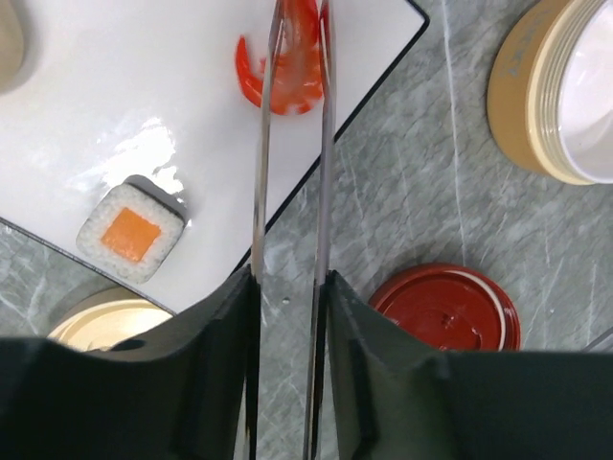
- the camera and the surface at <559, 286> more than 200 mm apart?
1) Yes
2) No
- 1
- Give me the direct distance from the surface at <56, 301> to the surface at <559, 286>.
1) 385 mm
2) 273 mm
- 1
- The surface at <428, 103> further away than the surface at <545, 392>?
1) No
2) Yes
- 2
